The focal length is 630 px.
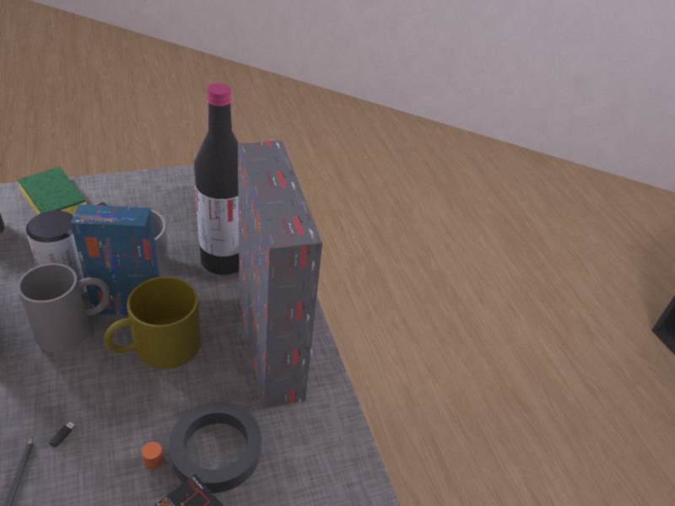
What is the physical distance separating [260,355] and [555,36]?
2.38 metres

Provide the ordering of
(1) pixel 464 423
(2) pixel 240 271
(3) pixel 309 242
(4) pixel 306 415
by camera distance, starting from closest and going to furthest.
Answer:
(3) pixel 309 242 → (4) pixel 306 415 → (2) pixel 240 271 → (1) pixel 464 423

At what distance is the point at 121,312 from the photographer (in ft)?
2.98

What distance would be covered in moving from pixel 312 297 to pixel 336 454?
218 millimetres

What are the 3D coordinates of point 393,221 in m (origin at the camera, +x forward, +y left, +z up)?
(2.521, -0.224, 0.126)

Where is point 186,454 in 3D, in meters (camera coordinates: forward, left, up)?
(0.762, 0.183, -0.243)

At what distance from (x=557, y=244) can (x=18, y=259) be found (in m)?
2.06

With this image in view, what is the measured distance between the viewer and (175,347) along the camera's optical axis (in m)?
0.82

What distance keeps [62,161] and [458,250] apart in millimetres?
1649

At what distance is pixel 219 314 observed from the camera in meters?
0.93

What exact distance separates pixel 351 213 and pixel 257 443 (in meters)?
1.82

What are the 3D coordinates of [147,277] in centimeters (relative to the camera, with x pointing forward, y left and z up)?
(86.1, 25.9, -3.3)

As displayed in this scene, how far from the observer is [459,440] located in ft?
5.95

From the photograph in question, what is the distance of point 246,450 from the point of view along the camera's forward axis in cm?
74.7

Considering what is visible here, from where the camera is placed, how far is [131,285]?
87.1 centimetres

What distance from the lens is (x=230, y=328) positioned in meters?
0.91

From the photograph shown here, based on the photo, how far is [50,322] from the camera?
812 mm

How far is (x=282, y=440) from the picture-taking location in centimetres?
78.8

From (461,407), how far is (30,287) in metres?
1.38

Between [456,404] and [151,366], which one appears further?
[456,404]

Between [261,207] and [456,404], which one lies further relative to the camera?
[456,404]

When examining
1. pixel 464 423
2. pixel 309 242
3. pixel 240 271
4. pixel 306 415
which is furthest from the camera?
pixel 464 423

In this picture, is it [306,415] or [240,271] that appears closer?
[306,415]
